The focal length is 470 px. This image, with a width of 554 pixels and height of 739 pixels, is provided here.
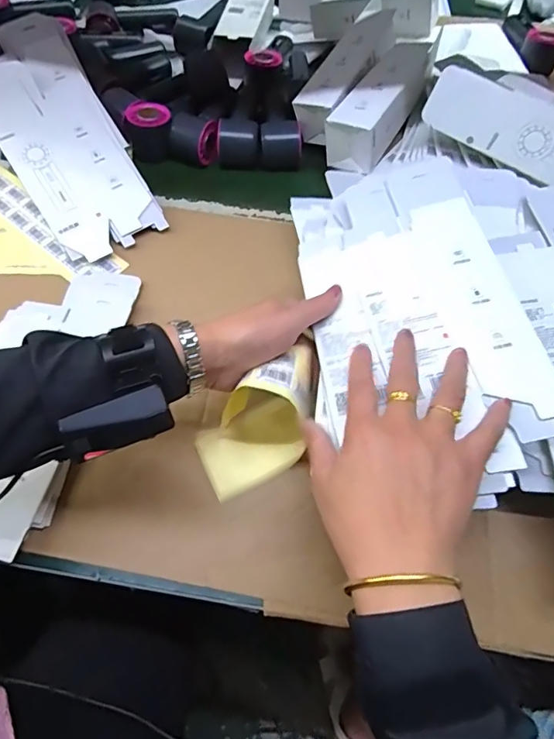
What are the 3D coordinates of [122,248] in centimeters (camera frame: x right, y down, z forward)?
(-18.2, -14.3, 54.6)

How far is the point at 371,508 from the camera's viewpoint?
0.29 meters

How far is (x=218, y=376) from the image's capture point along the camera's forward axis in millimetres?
373

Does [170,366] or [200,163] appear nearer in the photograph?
[170,366]

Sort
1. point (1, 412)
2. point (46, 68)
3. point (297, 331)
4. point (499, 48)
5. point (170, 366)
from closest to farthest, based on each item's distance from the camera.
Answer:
point (1, 412), point (170, 366), point (297, 331), point (46, 68), point (499, 48)

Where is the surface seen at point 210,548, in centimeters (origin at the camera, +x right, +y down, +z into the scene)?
(-5.7, 15.2, 41.0)

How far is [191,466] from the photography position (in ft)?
1.43

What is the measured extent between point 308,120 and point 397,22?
0.24m

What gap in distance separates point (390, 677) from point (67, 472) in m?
0.30

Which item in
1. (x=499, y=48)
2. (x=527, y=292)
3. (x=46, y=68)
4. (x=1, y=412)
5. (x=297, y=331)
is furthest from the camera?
(x=499, y=48)

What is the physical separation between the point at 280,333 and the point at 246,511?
0.535 feet

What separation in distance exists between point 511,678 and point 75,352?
56.5cm

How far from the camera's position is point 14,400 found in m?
0.30

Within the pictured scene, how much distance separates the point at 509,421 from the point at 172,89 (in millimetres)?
653

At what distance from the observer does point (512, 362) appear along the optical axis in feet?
1.21

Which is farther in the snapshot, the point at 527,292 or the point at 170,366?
the point at 527,292

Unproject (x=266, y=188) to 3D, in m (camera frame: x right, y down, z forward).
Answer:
(-0.016, -0.259, 0.665)

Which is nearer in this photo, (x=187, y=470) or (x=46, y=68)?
(x=187, y=470)

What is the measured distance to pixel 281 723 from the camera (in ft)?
3.09

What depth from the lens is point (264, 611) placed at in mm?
386

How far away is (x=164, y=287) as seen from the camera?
52.6cm

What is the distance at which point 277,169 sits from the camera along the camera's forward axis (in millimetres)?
649

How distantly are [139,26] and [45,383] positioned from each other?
2.443 feet
